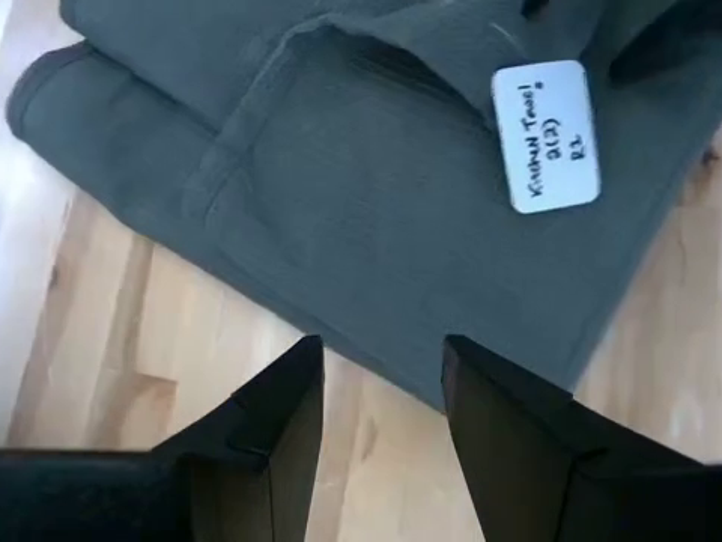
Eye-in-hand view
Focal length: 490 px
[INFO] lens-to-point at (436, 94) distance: 20.2 cm.
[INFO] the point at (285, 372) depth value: 8.2 cm.
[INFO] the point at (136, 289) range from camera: 24.5 cm.
